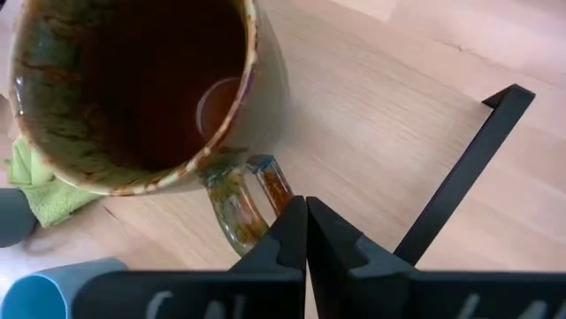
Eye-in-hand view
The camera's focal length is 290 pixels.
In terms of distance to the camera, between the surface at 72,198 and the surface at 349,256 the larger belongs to the surface at 72,198.
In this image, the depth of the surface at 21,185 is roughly 40 cm.
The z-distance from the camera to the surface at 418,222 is 16 cm.
